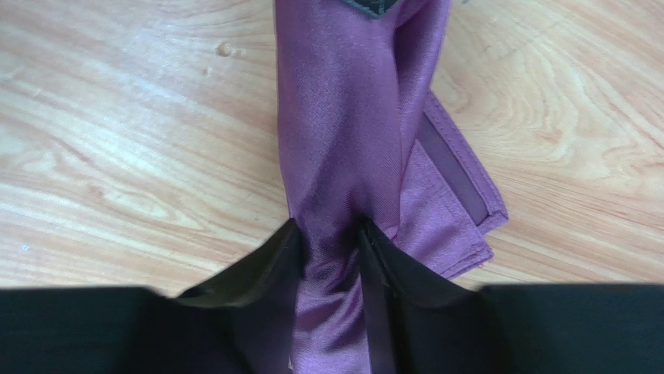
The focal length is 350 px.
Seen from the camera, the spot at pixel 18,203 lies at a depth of 0.135 m.
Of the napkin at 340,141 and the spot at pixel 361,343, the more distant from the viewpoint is the spot at pixel 361,343.
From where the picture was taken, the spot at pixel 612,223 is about 0.183 m away.
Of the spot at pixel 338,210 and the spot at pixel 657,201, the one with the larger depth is the spot at pixel 657,201.
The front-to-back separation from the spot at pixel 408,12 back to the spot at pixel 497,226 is 0.049 m.
